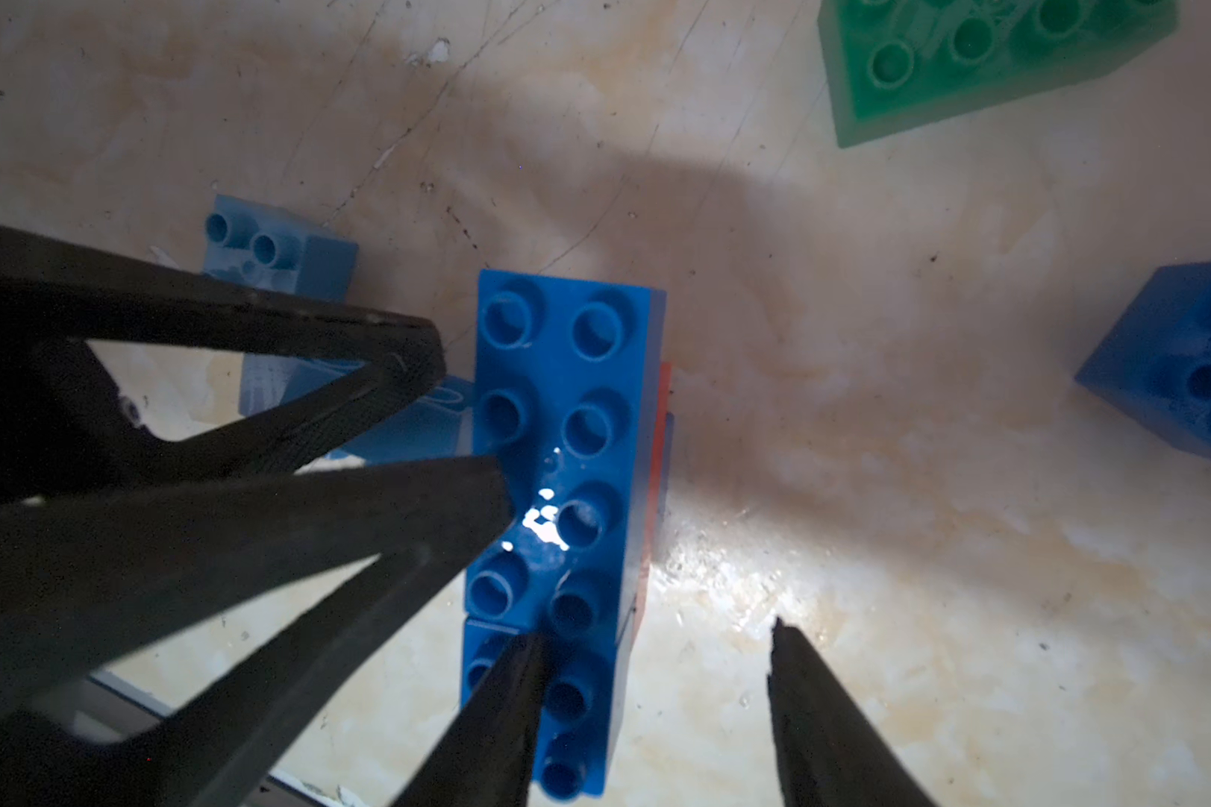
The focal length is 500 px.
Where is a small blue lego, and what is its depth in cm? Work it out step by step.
Position in the image: (569, 339)
Edges: (548, 794), (572, 280)
Apparent span = √((572 - 548)² + (794 - 280)²) = 515 px
Actual span ≈ 8.8 cm
Depth = focal length × actual span / apparent span = 500 × 8.8 / 515 = 8.5 cm
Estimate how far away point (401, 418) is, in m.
0.131
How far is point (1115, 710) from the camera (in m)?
0.136
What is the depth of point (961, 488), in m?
0.137
